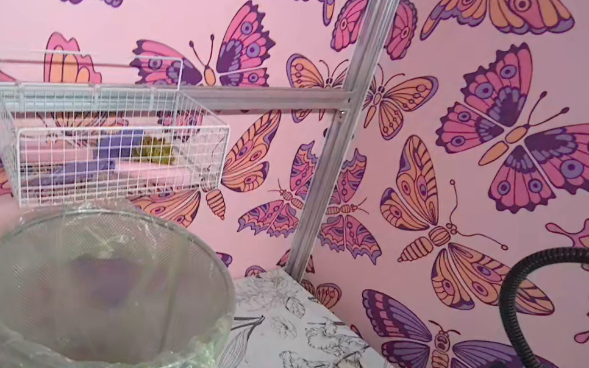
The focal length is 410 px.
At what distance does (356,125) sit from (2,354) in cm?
79.9

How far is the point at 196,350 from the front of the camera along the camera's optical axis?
1.058 ft

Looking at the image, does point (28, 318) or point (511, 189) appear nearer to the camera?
point (28, 318)

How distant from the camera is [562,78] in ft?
2.360

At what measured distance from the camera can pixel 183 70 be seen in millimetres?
656

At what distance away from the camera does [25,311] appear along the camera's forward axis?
0.401 meters

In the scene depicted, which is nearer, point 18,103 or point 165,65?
point 18,103

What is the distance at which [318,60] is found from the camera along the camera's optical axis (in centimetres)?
85.2

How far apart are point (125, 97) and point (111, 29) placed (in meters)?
0.087

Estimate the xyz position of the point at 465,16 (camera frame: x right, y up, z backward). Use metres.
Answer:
(0.253, 0.246, -0.801)

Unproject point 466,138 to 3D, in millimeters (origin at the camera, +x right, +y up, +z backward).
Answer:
(264, 65, -806)

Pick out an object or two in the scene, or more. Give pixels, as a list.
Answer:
- bin [106, 360]

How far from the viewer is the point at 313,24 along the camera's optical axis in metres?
0.809

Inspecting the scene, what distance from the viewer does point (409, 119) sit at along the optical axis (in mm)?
872

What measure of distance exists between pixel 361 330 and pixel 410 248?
21.6 centimetres

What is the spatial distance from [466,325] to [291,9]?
594 millimetres

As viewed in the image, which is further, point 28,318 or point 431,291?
point 431,291

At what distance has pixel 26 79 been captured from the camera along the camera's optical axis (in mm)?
488
